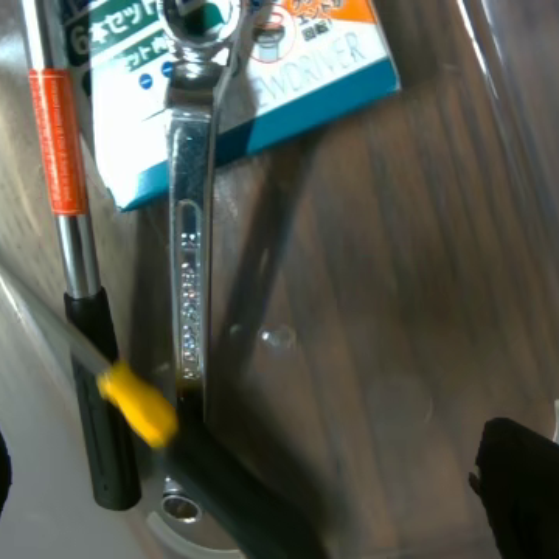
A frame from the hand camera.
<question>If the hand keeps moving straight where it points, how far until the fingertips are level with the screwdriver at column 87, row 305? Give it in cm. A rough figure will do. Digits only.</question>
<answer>5</answer>
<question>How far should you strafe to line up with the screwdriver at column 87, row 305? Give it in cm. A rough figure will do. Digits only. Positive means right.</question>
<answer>-4</answer>
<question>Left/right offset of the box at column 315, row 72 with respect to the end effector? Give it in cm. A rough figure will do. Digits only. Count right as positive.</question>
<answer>+2</answer>
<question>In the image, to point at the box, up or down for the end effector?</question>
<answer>up</answer>
